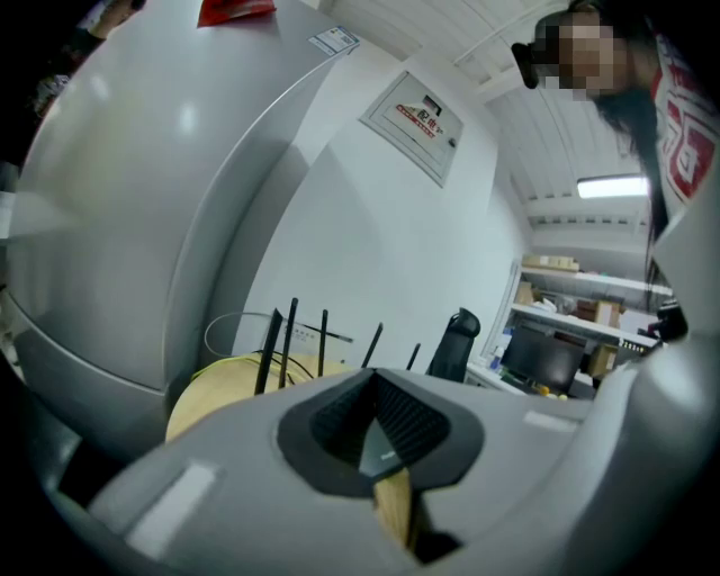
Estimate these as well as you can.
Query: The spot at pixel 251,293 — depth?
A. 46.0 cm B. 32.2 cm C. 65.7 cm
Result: A
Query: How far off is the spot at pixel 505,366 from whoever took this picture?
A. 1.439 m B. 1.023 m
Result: B
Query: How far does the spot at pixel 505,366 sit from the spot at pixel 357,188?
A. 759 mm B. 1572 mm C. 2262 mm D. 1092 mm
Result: B
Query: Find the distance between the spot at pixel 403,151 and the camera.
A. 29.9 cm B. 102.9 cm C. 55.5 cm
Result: C
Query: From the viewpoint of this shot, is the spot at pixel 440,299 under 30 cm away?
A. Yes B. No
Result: B
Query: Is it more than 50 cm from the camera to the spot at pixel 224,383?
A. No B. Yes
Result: A
